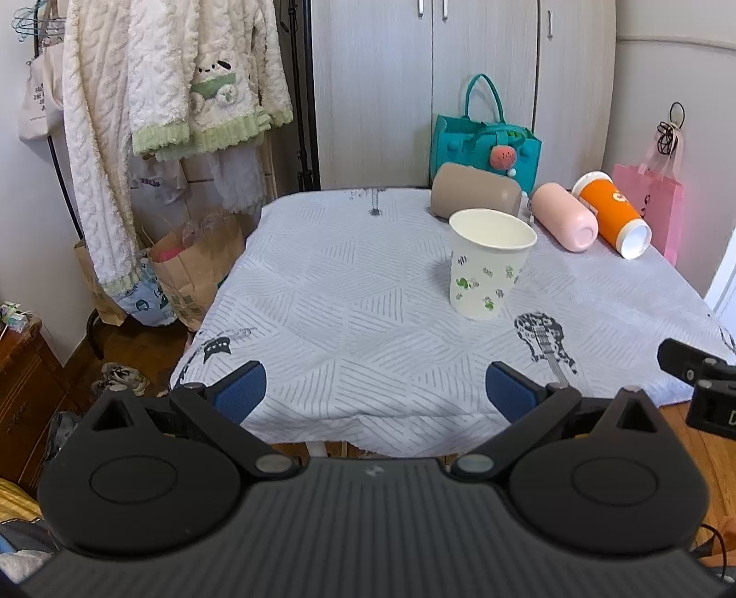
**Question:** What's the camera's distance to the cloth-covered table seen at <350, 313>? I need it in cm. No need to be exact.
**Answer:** ~30 centimetres.

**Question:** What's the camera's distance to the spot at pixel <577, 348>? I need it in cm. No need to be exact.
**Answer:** ~26 centimetres.

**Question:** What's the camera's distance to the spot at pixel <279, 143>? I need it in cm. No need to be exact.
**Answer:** ~113 centimetres.

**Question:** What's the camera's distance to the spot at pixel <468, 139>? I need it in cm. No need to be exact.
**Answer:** ~79 centimetres.

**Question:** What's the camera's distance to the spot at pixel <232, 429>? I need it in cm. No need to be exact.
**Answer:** ~7 centimetres.

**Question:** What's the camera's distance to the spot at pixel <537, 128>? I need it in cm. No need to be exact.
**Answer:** ~96 centimetres.

